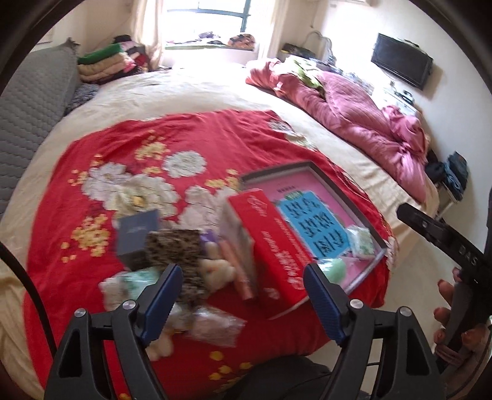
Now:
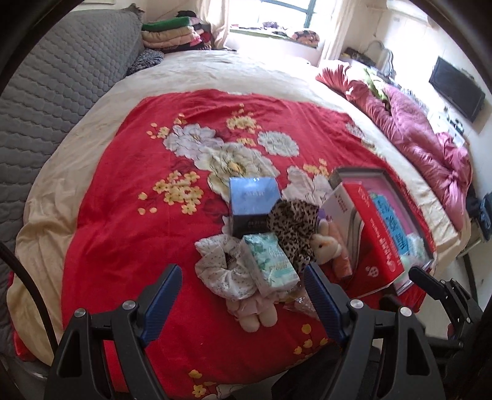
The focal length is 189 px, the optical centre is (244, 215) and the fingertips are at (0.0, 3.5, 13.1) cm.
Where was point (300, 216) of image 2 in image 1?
[176, 245]
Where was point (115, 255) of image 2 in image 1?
[51, 300]
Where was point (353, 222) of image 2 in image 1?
[243, 240]
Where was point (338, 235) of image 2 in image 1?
[231, 256]
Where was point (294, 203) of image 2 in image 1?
[164, 234]
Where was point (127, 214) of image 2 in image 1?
[55, 264]
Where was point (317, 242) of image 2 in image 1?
[204, 268]
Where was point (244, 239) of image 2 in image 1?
[122, 278]
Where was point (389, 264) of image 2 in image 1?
[293, 282]
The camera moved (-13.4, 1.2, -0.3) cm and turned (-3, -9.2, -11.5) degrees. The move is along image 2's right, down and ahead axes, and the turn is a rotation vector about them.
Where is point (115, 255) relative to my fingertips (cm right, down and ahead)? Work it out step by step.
Match in image 1: (51, 300)
Lens distortion: too large to triangulate
Depth: about 23.5 cm
Right of the camera: about -19.7 cm
Down from the camera: about 6.1 cm
Offset = (right, down, depth) - fingertips = (-19.7, 6.1, 23.5) - (0.0, 3.5, 13.1) = (-19.7, 2.6, 10.4) cm
Is that point where the fingertips would close? no
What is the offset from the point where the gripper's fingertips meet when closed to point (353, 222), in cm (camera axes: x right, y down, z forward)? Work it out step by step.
Match in image 1: (243, 240)
Lens distortion: too large to triangulate
Depth: about 25.4 cm
Right of the camera: about 16.6 cm
Down from the camera: about 1.2 cm
Offset = (right, down, depth) - fingertips = (16.6, 1.2, 25.4) - (0.0, 3.5, 13.1) = (16.6, -2.3, 12.3) cm
Is that point where the fingertips would close? no
